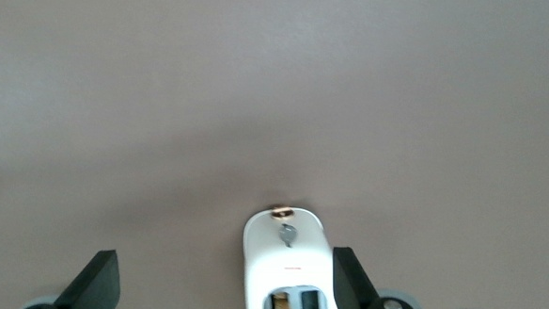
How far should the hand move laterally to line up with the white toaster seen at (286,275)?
6.0 cm right

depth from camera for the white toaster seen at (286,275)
47.7 cm

